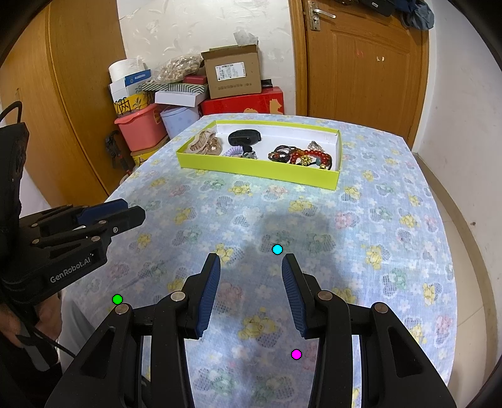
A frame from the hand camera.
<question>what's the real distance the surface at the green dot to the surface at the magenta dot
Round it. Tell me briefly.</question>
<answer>Close to 20 cm.</answer>
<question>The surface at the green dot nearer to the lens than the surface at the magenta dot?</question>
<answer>No</answer>
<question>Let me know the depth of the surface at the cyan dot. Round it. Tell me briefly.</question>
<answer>I'd say 20 cm.</answer>
